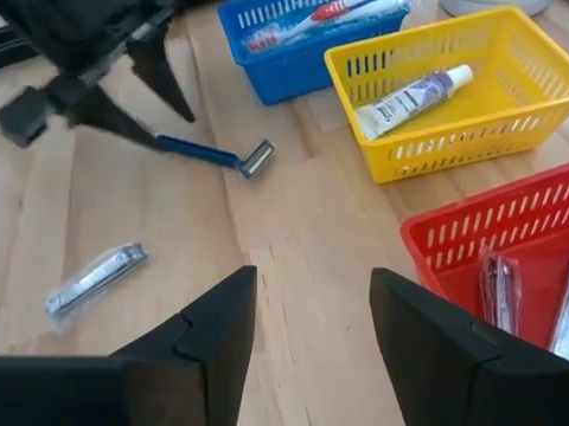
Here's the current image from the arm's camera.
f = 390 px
Give the depth of the razor located at (205, 150) relative to the camera. Answer: 33.1cm
which is deeper point (530, 217) or point (53, 302) Answer: Point (53, 302)
How far is point (288, 143) from where the picture was taken? Answer: 33.1cm
For this image, is the camera closer to point (458, 176) or not, when compared with point (53, 122)? Answer yes or no. Answer: Yes
Give me the range from the camera to point (556, 52). Answer: 25.9cm
how far away is point (149, 281) from the camera in this shot Answer: 27.5cm
Estimate, in the real 3D scene, the distance from point (530, 217) to point (556, 52). Answer: 12.4cm
